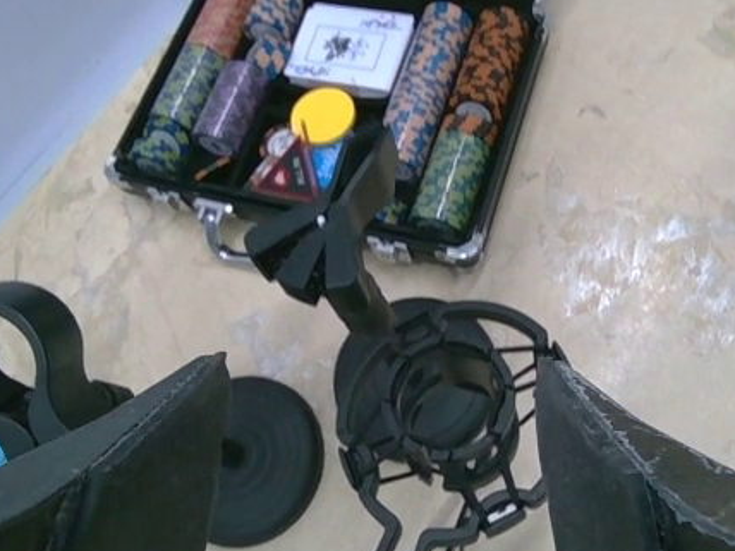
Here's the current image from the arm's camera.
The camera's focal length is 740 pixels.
What's the depth to the black shock mount at pixel (438,404) (cm)?
=> 29.8
